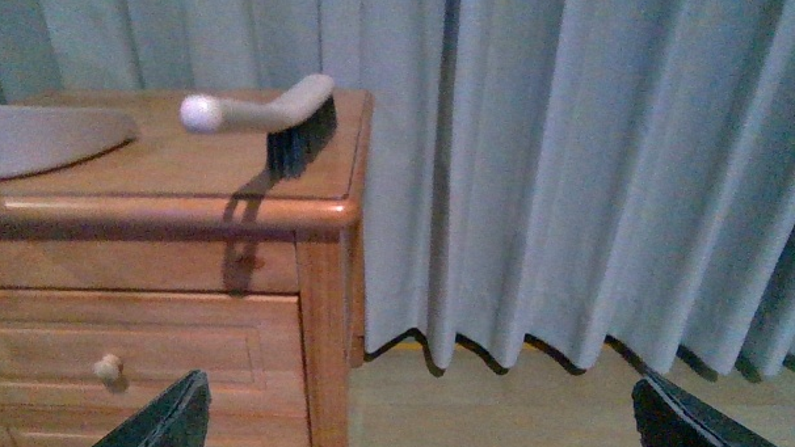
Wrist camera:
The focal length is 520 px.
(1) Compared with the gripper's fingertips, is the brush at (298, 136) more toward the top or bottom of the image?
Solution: top
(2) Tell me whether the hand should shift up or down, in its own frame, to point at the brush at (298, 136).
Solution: down
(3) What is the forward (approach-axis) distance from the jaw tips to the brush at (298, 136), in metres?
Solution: 0.374 metres
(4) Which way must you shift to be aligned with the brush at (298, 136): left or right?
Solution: left
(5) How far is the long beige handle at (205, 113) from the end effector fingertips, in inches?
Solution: 9.4 inches
